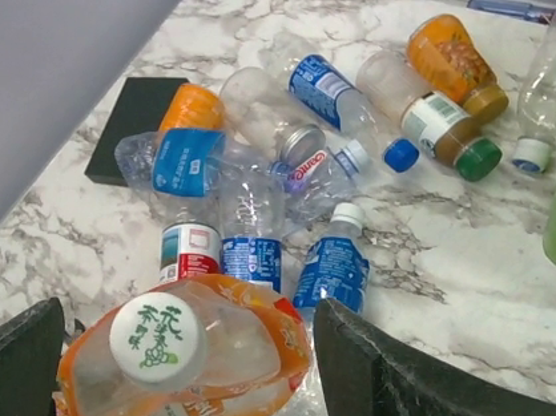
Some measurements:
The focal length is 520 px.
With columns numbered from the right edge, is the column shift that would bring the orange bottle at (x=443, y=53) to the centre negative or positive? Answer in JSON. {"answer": "positive"}
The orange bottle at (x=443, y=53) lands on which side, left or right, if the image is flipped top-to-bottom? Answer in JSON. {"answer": "right"}
